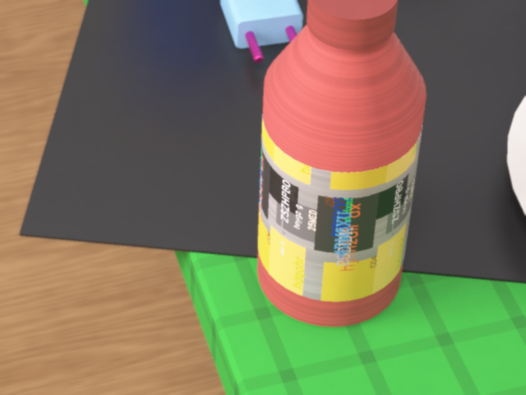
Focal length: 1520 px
How much extra depth does the surface at <113, 70> have over the bottle at <339, 164>? In cm, please. Reply in plain English.
It's 16.4 cm deeper.
Is it more than 32 cm from the camera to the plug at <262, 23>? (yes/no)
yes
Which is closer to where the photo was taken from, the surface at <81, 352> or the surface at <279, 291>? Reply in plain English.
The nearer one is the surface at <279, 291>.
is the surface at <209, 64> nearer to camera compared to the surface at <265, 268>
(yes/no)
no
Compute the depth of the surface at <370, 379> in camera coordinates. In cm, please. Reply in plain English.
Somewhere near 57.1 cm.
Work out how far the surface at <286, 27> is from the camera's viewpoint. In cm, please. Reply in plain English.
About 69.7 cm from the camera.
